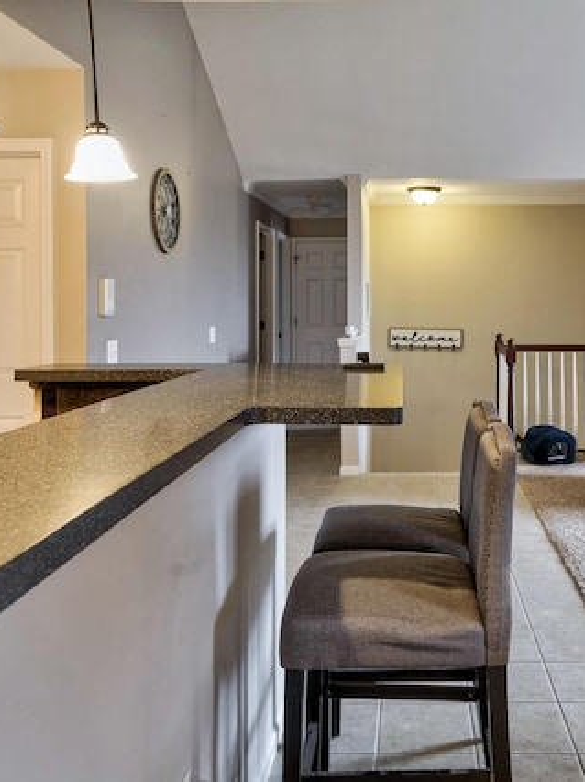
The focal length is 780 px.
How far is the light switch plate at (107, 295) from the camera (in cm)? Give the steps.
Edge pixels: (106, 277), (106, 317)
Real span ≈ 18.0 cm
Span in the image = 317 − 277 = 40 px
Depth = focal length × real span ÷ span in the image = 780 × 18.0 ÷ 40 = 351.0 cm
